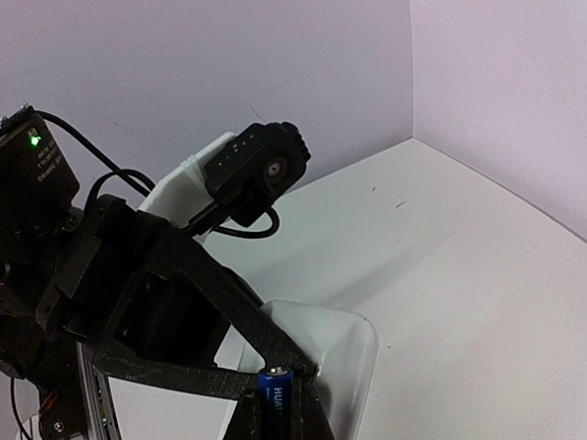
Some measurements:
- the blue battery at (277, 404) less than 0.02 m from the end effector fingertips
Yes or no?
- Yes.
